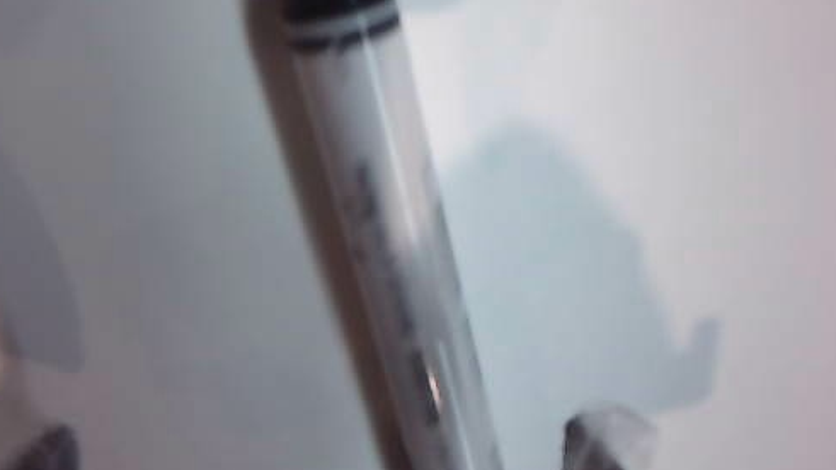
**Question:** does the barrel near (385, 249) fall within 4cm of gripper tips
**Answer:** yep

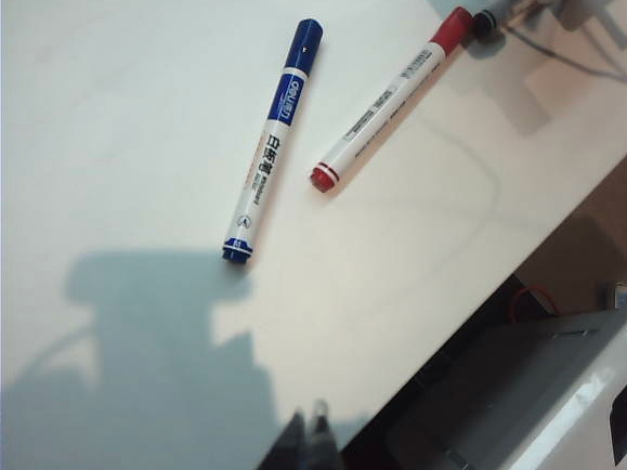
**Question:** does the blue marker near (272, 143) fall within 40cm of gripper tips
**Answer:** yep

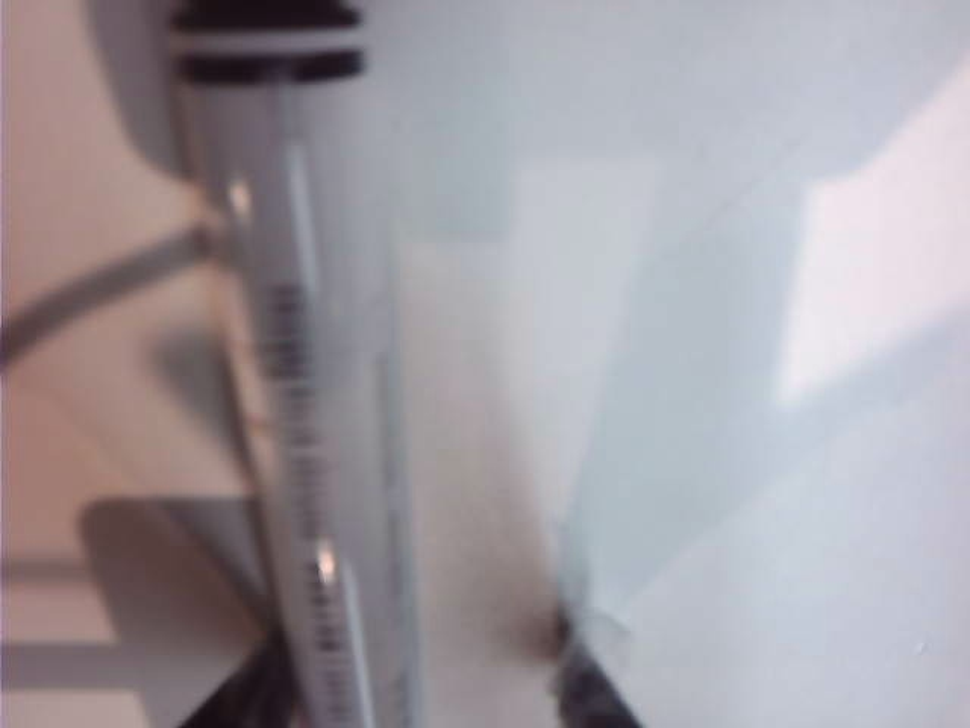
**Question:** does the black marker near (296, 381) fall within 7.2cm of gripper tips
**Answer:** yep

